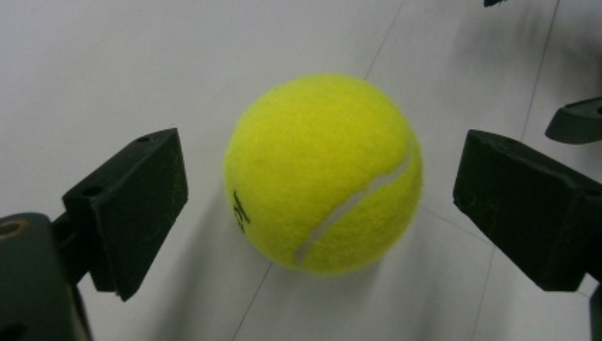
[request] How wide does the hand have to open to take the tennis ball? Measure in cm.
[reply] 5.8 centimeters
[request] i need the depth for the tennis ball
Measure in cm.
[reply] 7.7 centimeters
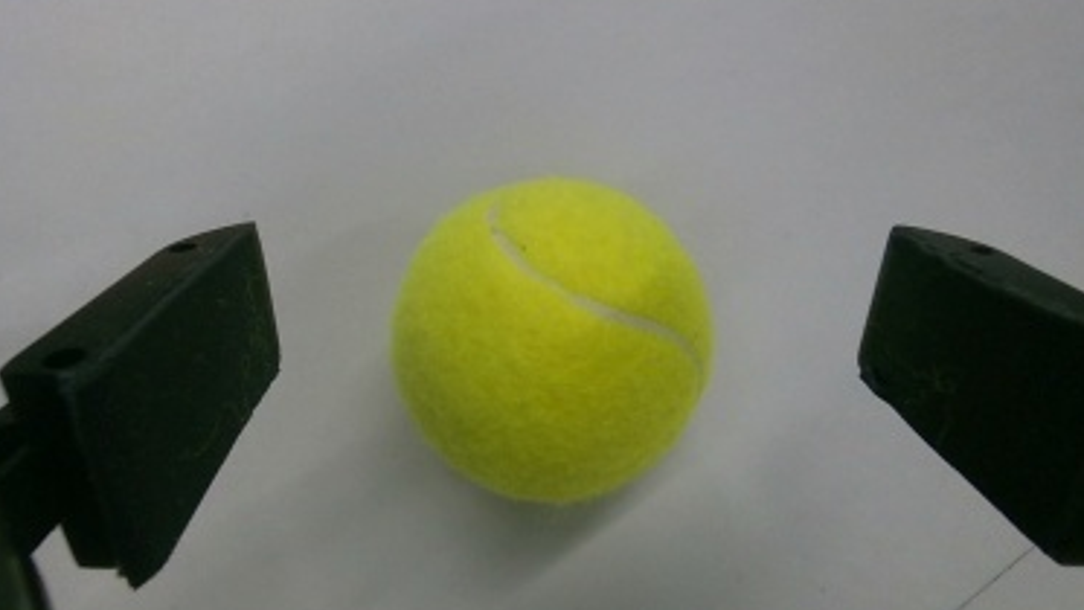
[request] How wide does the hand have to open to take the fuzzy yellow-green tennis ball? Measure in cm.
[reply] 6.0 centimeters
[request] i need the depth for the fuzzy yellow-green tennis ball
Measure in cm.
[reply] 10.3 centimeters
